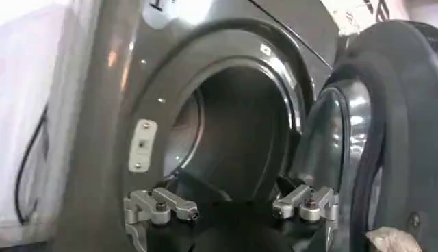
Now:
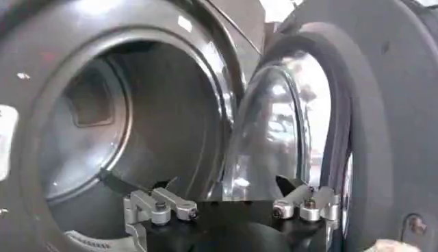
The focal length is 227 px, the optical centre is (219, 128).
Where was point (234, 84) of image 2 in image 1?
[304, 98]
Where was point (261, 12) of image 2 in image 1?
[333, 30]
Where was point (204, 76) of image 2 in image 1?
[278, 92]
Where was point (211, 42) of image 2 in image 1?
[286, 63]
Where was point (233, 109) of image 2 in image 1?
[302, 120]
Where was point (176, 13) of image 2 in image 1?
[259, 42]
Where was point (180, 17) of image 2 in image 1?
[262, 45]
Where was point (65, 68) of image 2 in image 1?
[184, 93]
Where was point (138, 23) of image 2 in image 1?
[233, 54]
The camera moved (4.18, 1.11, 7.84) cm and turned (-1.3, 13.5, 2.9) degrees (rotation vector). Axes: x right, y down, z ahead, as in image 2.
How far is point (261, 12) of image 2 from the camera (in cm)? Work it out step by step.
Same point in image 1: (333, 30)
Lens distortion: small
Without the rotation = (333, 30) rotated by (1.3, -13.5, -2.9) degrees = (268, 28)
Shift in y = 28 - 12 = 16 px
Pixels from centre = 28 - 128 = -100 px
Depth = (focal length × move down - pixels from centre × move ahead) / shift = (227 × 1.11 - (-100) × 7.84) / 16 = (251.97 - (-784)) / 16 = 1035.97 / 16 = 64.7 cm
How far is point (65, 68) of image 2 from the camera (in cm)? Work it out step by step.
Same point in image 1: (184, 93)
Lens distortion: small
Without the rotation = (184, 93) rotated by (1.3, -13.5, -2.9) degrees = (124, 88)
Shift in x = 124 - 65 = 59 px
Pixels from centre = 124 - 219 = -95 px
Depth = (focal length × move right - pixels from centre × move ahead) / shift = (227 × 4.18 - (-95) × 7.84) / 59 = (948.86 - (-744.8)) / 59 = 1693.66 / 59 = 28.7 cm
